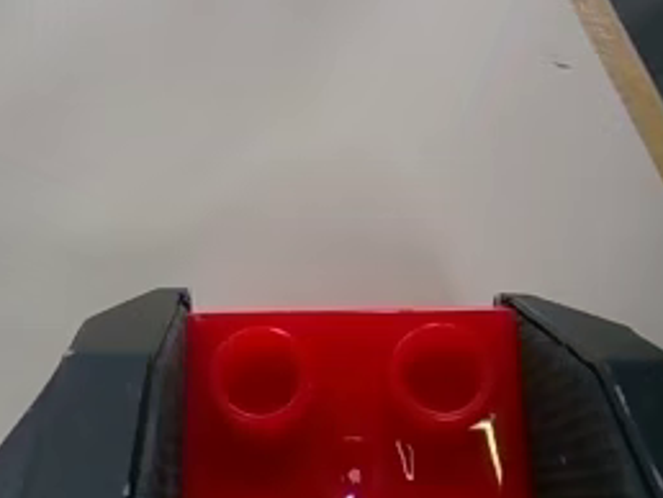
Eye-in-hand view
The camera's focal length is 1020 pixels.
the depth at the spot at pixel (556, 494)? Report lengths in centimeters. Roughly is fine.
Looks like 8 centimeters.
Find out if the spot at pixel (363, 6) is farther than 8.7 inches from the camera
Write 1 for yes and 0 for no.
0
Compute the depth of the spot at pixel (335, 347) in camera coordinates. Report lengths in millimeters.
95 millimeters.
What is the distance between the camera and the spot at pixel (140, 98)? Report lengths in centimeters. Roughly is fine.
Estimated at 13 centimeters.
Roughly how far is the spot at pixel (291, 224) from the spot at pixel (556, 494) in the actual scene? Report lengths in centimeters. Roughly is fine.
roughly 5 centimeters
